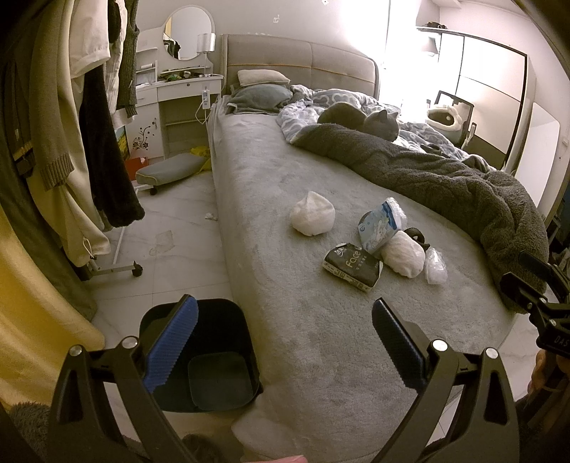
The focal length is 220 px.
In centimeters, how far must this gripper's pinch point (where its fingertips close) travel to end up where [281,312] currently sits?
13.4

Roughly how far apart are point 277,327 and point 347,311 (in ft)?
0.273

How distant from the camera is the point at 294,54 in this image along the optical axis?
1352mm

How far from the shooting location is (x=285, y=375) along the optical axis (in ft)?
0.677

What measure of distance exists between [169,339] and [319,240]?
27.4 cm

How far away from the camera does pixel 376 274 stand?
0.254m

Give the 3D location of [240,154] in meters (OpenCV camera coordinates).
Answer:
(-0.126, -0.240, 0.611)

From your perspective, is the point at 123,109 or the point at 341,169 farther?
the point at 123,109

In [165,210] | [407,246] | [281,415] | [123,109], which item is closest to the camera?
[281,415]

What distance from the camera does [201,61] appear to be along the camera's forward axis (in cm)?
125.7

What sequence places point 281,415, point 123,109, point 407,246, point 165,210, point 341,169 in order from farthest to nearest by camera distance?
point 165,210 → point 123,109 → point 341,169 → point 407,246 → point 281,415

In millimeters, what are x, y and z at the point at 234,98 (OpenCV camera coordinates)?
(-288, -822, 1108)

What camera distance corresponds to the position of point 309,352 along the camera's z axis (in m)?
0.207

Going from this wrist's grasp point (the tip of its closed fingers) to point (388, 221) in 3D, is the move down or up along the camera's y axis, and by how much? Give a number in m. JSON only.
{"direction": "up", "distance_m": 0.054}

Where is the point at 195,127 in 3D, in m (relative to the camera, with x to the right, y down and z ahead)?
(-0.698, -0.866, 1.503)

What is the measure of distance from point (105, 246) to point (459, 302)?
2.572 feet

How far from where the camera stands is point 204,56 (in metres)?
1.241

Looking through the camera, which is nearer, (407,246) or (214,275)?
(407,246)

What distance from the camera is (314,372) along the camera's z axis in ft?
0.627

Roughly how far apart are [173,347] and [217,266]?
2.535ft

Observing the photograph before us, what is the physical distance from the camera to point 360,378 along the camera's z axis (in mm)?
173

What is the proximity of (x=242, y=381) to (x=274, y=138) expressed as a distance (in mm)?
767

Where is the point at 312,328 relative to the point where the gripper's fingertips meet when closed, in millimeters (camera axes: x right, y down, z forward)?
(33, 68, 95)

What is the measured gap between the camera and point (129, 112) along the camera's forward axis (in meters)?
0.717

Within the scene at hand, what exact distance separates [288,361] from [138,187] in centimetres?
138.5

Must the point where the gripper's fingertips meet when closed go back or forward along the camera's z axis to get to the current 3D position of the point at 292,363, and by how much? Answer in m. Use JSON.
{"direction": "forward", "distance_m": 0.075}

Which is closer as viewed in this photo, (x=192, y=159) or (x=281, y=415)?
(x=281, y=415)
